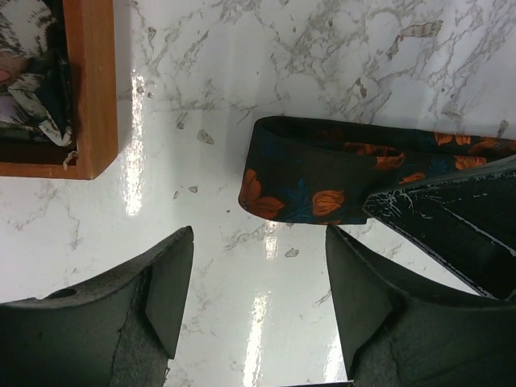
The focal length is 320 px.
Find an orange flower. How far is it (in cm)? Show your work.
Position in the image: (266, 207)
Edge pixels: (242, 182), (273, 217)
Apparent size = √((273 − 242)² + (217 − 182)²) = 47 px
True size ≈ 2.6 cm
Distance = focal length × true size ÷ apparent size = 320 × 2.6 ÷ 47 = 17.7 cm
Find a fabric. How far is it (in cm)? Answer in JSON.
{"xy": [312, 172], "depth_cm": 16.3}
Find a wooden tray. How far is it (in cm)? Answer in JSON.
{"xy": [89, 18], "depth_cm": 12.3}
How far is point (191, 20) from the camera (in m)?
0.166
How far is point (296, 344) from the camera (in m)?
0.268
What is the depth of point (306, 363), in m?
0.279
